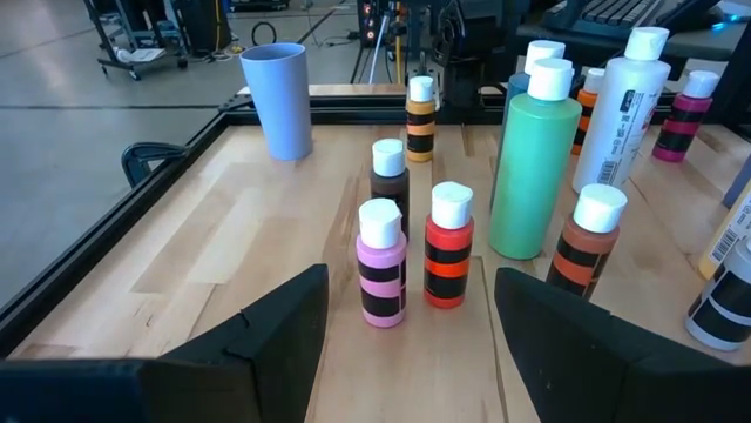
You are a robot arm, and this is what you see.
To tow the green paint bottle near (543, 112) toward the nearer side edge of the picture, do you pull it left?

no

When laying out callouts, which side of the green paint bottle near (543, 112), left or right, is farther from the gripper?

right

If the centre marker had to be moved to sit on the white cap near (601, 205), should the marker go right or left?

right

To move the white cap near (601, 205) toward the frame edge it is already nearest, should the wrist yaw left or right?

left

